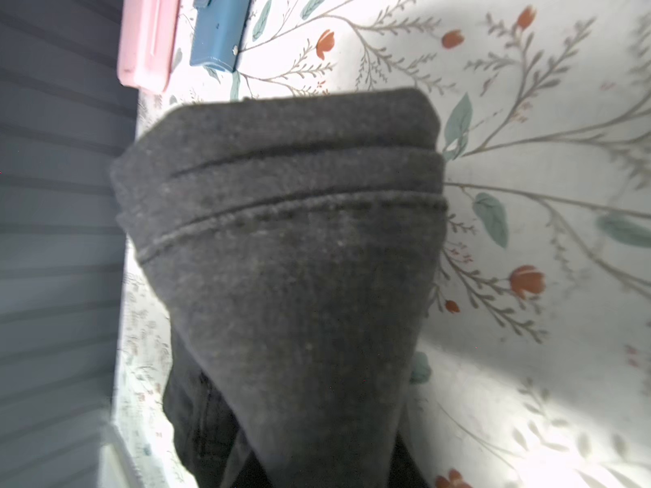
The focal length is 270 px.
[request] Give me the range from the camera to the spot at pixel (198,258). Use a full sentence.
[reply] Measured from the camera, the spot at pixel (198,258) is 0.054 m away.
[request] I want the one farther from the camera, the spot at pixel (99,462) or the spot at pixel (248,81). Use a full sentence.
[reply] Given the spot at pixel (99,462) and the spot at pixel (248,81), the farther one from the lens is the spot at pixel (99,462).
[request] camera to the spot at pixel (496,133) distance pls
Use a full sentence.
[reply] From the lens, the spot at pixel (496,133) is about 0.112 m away.
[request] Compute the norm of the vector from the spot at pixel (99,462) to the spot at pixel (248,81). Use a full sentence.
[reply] The direct distance between the spot at pixel (99,462) and the spot at pixel (248,81) works out to 0.636 m.
